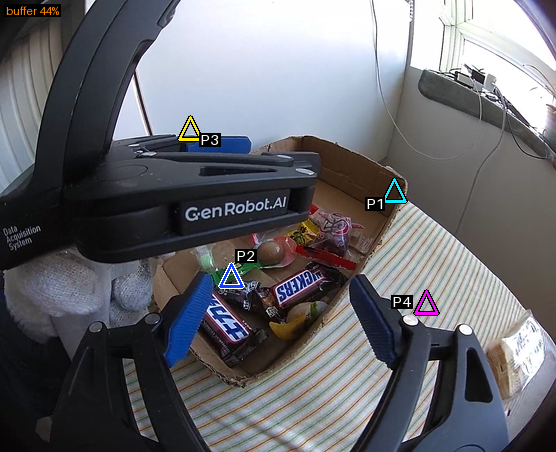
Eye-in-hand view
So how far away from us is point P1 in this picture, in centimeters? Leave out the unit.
22.7
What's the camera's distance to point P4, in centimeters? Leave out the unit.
17.4
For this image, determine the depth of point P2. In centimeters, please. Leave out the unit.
18.4
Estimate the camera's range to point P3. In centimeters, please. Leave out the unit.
21.3
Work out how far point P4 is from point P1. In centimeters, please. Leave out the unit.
13.4
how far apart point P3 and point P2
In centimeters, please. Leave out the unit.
16.6
